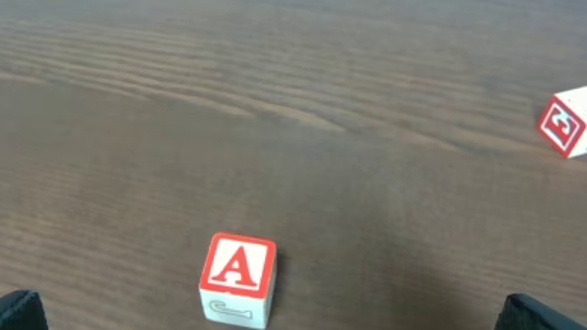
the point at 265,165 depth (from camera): 30.1 centimetres
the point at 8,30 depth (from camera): 39.0 centimetres
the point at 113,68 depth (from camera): 35.9 centimetres
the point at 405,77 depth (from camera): 36.1 centimetres
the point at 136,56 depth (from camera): 37.0 centimetres
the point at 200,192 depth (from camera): 28.5 centimetres
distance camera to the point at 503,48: 38.7 centimetres
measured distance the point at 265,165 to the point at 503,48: 22.0 centimetres
